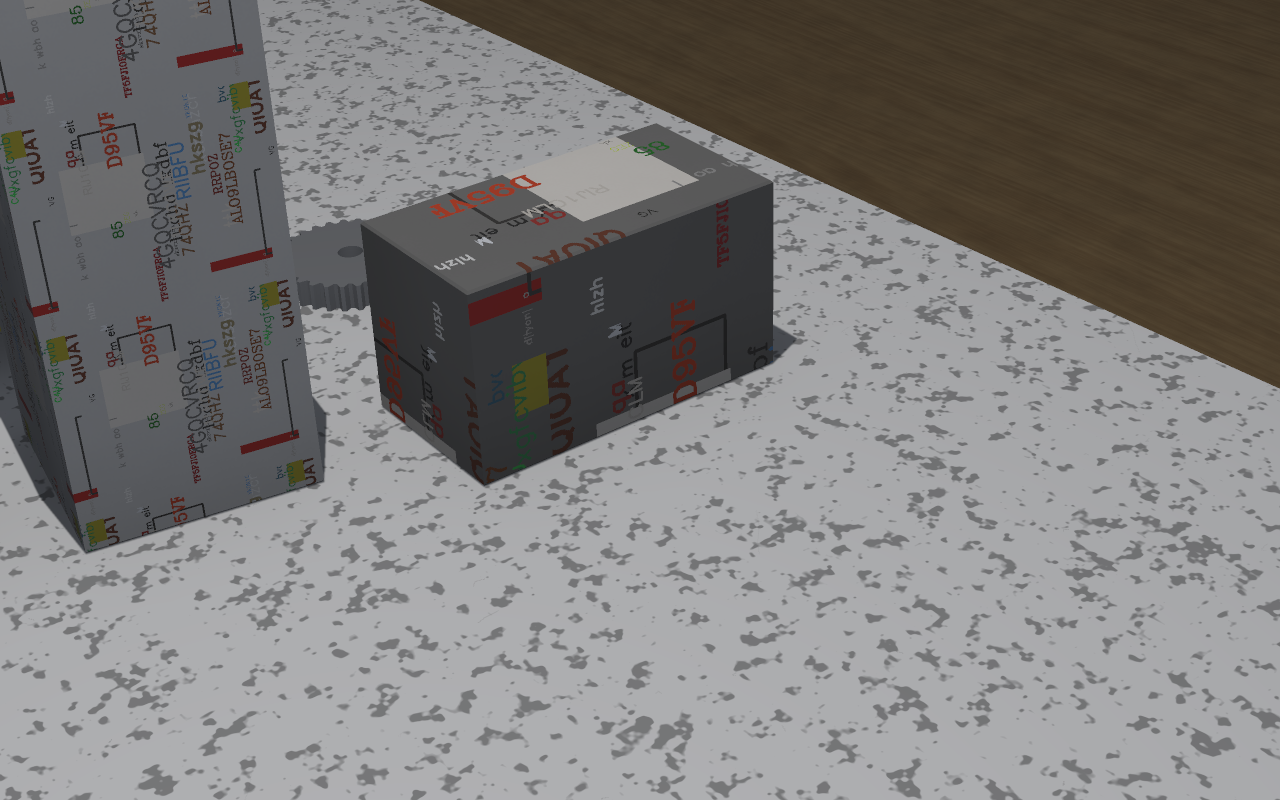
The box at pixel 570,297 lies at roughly 23.6 inches from the camera.
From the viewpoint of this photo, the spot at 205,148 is 21.5 inches away.
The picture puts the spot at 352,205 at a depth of 30.9 inches.
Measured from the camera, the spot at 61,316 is 21.6 inches away.
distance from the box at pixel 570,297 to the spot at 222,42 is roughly 5.1 inches
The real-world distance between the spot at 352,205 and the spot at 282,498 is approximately 8.1 inches.
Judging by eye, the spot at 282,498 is 24.0 inches from the camera.
